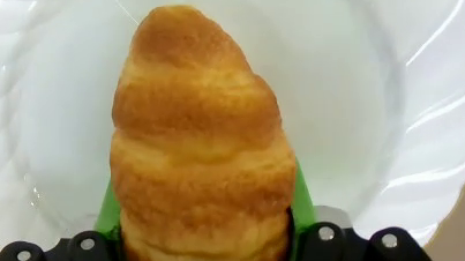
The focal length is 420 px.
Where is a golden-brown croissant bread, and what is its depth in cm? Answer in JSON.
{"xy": [203, 157], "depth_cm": 10.1}
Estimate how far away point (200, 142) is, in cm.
10.1
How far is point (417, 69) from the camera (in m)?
0.131
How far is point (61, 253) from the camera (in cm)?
10.1
